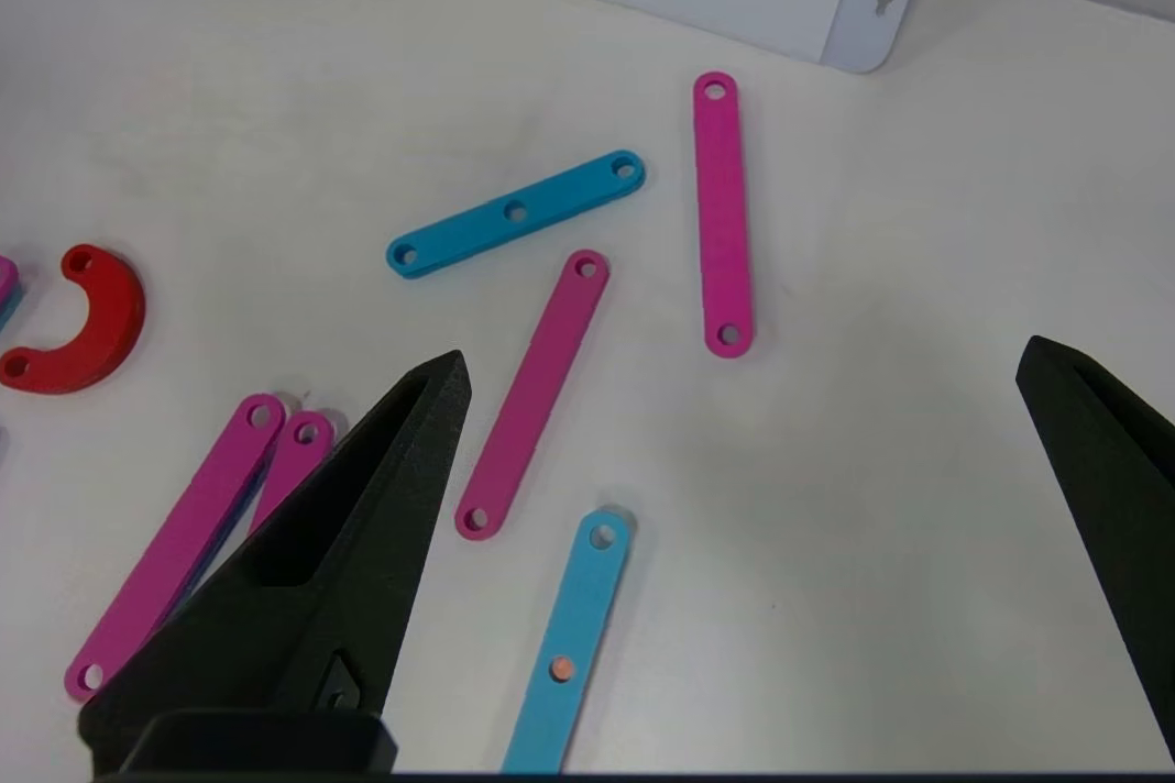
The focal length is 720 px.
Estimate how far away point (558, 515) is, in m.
0.287
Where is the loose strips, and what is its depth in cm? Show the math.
Location: (536, 392)
Opposite edges: (470, 539), (594, 252)
Size in the image = √((594 − 470)² + (539 − 252)²) = 313 px
Real size ≈ 12.8 cm
Distance = focal length × real size / size in the image = 720 × 12.8 / 313 = 29.4 cm
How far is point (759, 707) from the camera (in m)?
0.269
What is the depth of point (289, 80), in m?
0.336
